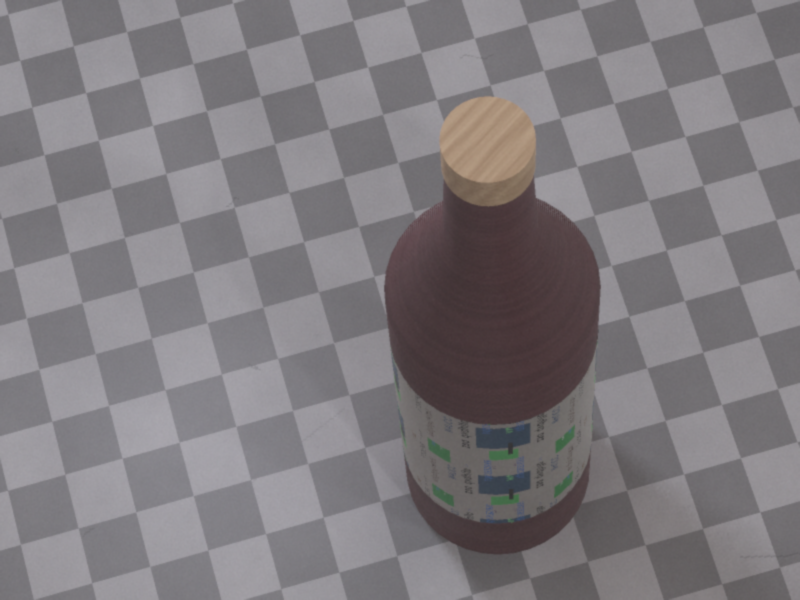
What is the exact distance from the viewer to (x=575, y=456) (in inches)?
40.65

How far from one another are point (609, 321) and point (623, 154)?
0.259ft

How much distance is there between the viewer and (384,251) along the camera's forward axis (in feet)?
3.780

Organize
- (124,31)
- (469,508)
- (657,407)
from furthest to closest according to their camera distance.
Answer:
(124,31) > (657,407) > (469,508)

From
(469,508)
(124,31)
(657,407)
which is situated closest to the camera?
(469,508)

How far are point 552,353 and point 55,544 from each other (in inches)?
11.03

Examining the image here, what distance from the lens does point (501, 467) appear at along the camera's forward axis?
100.0cm

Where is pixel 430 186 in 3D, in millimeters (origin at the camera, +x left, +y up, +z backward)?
(-13, 49, -1163)

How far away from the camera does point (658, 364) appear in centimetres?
112.6

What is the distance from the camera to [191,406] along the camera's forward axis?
1.128 m

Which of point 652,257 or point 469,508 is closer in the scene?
point 469,508

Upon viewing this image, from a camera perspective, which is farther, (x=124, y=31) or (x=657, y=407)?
(x=124, y=31)

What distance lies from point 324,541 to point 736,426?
0.177 metres

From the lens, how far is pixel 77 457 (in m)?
1.121

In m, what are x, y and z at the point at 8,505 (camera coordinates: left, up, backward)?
(0.162, -0.085, -1.114)

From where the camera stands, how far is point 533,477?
1017 millimetres

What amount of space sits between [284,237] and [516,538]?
175 mm

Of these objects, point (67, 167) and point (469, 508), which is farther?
point (67, 167)

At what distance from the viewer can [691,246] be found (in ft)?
3.762

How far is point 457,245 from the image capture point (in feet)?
2.890

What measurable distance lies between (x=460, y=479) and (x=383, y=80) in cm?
23.6

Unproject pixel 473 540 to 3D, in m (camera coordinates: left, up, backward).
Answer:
(-0.030, -0.097, -1.084)

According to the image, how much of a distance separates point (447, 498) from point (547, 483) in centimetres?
4.2
